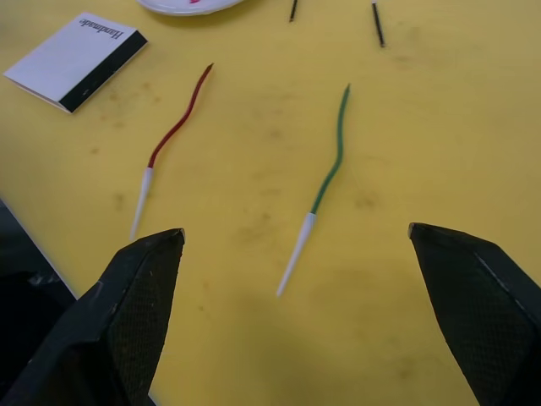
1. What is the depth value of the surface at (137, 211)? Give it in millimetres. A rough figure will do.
185 mm.
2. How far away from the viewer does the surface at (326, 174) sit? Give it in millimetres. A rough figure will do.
182 mm.
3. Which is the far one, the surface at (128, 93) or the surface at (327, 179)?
The surface at (128, 93).
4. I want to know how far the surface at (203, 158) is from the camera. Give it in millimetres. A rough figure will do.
196 mm.
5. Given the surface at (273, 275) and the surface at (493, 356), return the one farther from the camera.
The surface at (273, 275).
